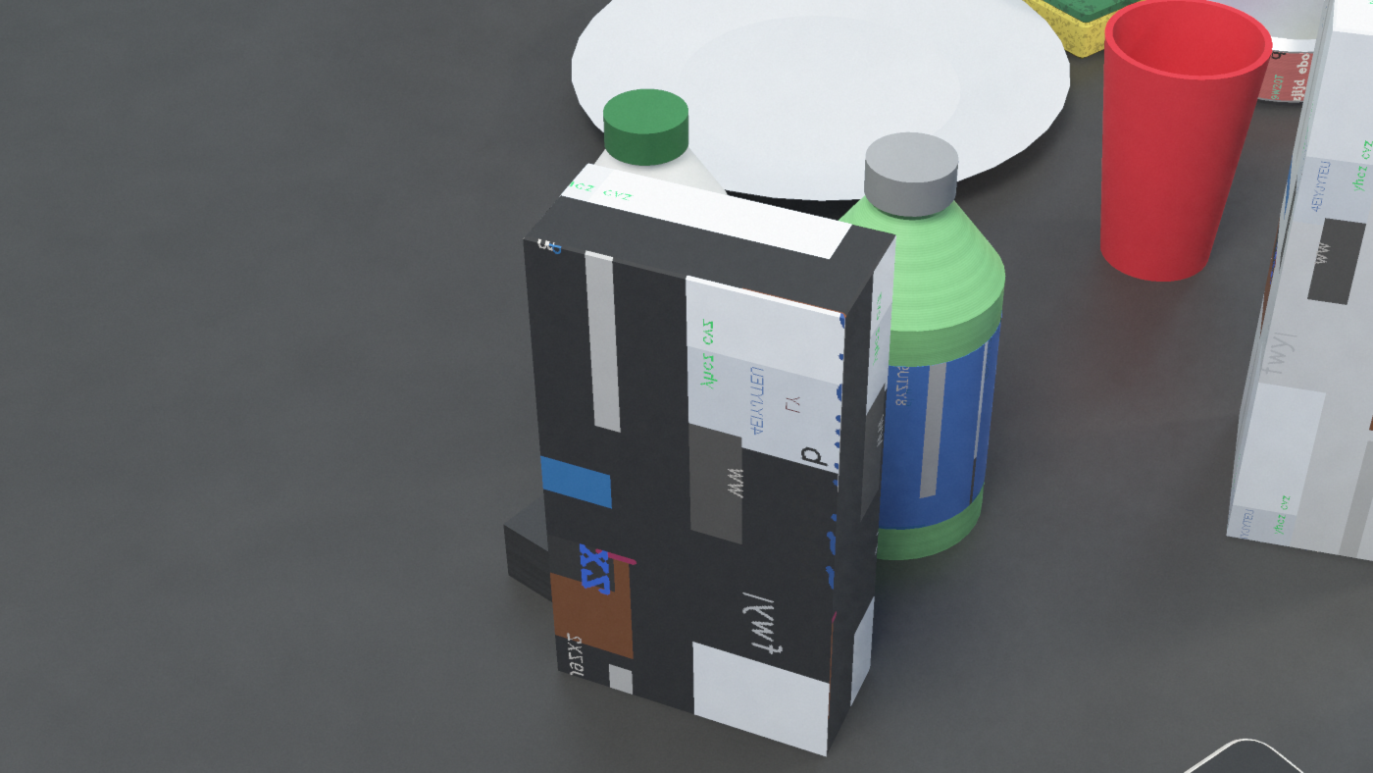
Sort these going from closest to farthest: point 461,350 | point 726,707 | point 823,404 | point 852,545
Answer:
point 823,404
point 852,545
point 726,707
point 461,350

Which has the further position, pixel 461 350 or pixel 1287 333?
pixel 461 350

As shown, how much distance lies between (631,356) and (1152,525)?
0.812 ft

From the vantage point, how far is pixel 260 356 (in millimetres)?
818

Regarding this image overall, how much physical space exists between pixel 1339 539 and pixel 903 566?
0.154m

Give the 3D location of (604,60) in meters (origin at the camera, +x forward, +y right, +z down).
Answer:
(0.969, -0.039, -0.156)

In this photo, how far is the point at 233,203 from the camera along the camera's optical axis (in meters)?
0.904

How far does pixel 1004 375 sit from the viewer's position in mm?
802

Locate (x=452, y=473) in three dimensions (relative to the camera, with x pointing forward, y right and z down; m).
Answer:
(0.762, -0.088, 0.033)

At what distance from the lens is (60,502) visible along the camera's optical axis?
29.62 inches

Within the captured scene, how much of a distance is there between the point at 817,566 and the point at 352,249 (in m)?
0.349

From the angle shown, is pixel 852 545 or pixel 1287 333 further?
pixel 1287 333

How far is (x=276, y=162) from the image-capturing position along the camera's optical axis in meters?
0.930

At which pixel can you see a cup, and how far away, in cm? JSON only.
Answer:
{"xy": [1174, 129], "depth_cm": 79.4}

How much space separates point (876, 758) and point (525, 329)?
262 mm

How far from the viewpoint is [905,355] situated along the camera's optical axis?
66.3 cm

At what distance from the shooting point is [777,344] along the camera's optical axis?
21.83 inches

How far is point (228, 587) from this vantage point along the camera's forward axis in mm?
717
